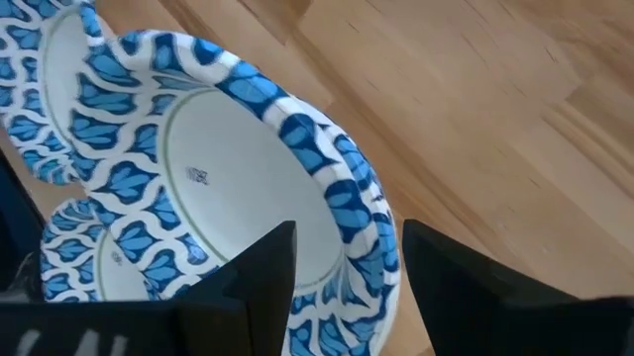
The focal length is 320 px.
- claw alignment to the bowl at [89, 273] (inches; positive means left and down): 9.2, 5.3
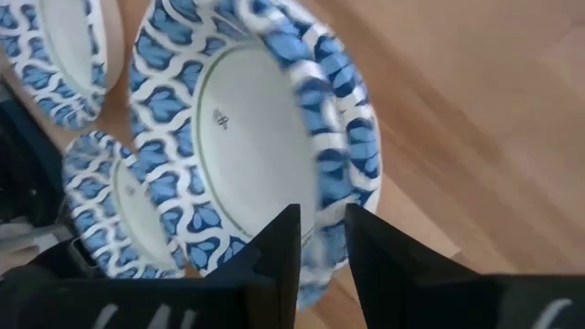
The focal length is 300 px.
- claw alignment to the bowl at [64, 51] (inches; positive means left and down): 10.0, -2.3
